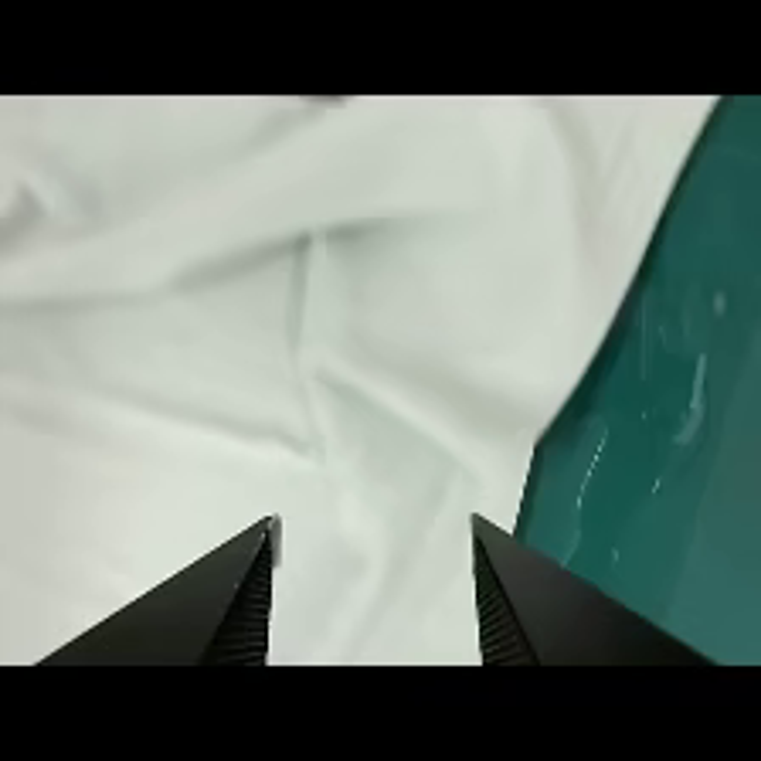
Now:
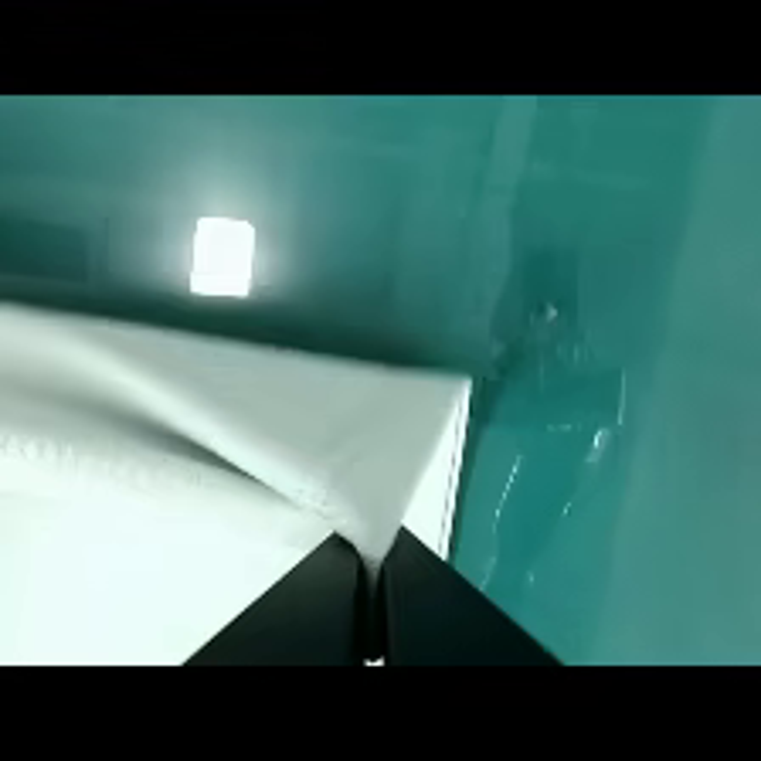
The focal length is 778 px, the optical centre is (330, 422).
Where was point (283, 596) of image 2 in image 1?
on the gripper
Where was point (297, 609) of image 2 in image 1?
on the gripper
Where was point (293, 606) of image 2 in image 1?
on the gripper
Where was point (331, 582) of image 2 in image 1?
on the gripper
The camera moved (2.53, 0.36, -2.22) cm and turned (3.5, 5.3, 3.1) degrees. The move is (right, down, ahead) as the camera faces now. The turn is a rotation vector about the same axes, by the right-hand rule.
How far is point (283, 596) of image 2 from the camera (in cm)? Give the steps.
Same point in image 1: it moves with the camera, so can't triangulate
Depth ≈ 12.4 cm
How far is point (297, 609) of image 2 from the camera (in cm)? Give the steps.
Same point in image 1: it moves with the camera, so can't triangulate
Depth ≈ 12.0 cm
